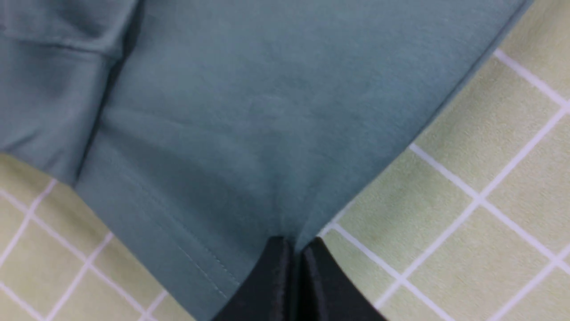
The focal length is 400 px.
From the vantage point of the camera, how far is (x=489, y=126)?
0.158 m

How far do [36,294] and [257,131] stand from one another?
0.141 meters

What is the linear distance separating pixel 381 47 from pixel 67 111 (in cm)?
13.2

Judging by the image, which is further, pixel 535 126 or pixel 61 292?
pixel 61 292

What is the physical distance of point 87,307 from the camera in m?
0.197

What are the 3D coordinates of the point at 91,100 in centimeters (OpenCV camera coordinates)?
(-8.2, -2.8, 17.0)

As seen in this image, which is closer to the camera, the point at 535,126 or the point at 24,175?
the point at 535,126

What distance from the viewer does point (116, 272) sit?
192 millimetres

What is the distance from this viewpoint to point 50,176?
7.04 inches

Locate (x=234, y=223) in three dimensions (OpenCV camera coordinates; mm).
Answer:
(-22, 24, 168)

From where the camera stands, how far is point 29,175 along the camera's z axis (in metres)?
0.191

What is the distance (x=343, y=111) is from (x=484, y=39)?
5.7 centimetres

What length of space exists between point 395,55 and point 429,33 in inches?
0.56

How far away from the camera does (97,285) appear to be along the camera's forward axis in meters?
0.194

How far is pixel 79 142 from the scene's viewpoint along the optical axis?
0.174m

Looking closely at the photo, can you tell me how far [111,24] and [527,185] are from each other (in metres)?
0.178

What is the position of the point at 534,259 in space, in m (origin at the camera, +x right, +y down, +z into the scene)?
(0.100, 0.038, 0.164)

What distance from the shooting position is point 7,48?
167mm

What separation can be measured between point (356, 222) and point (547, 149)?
3.09 inches

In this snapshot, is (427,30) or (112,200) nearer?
(427,30)

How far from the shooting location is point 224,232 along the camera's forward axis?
171mm
